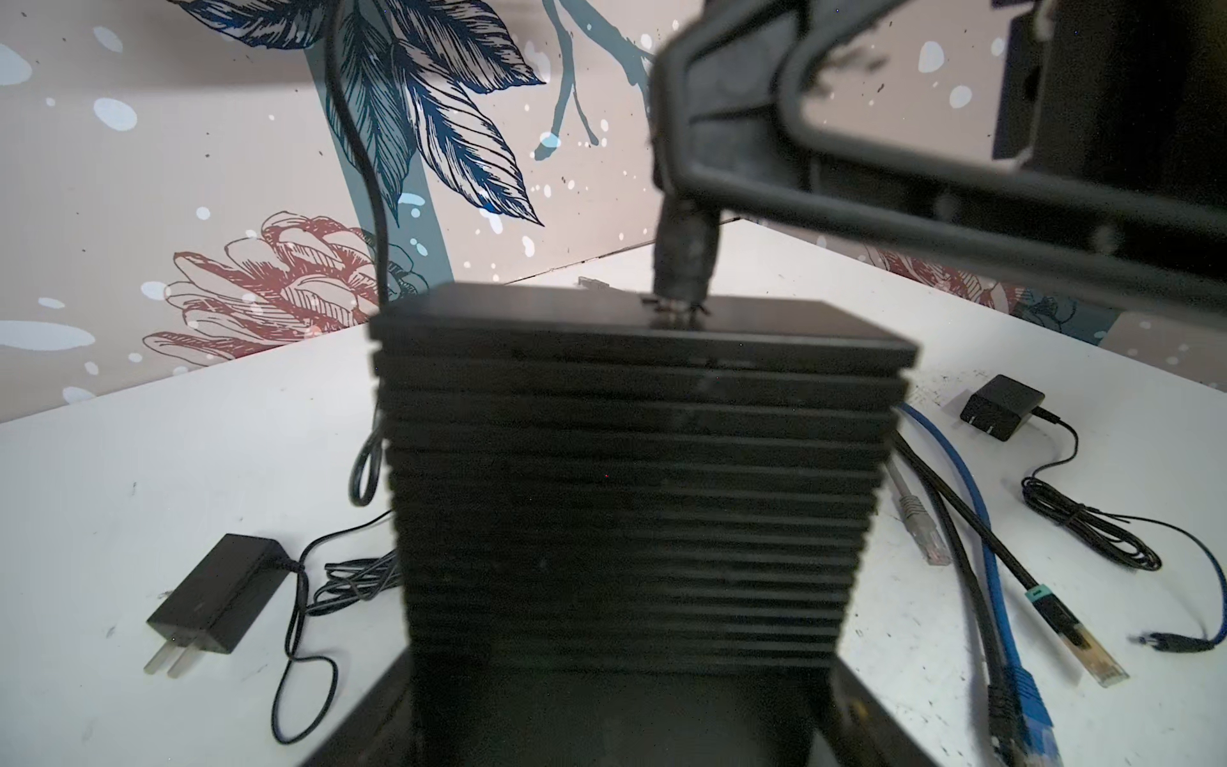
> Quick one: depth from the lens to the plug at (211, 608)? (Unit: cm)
It's 21.7 cm away.
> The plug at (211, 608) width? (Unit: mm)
Roughly 41 mm.
